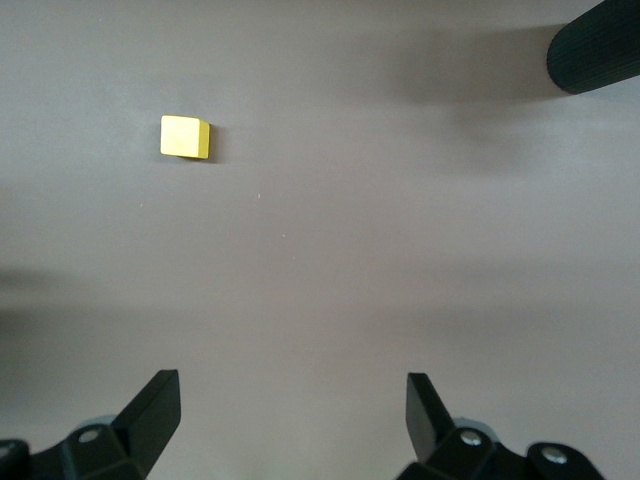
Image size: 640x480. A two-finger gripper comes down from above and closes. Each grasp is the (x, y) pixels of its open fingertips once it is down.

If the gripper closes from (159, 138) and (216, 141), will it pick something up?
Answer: Yes

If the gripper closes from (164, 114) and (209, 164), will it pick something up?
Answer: Yes

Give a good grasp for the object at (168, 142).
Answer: [[185, 162], [189, 113]]

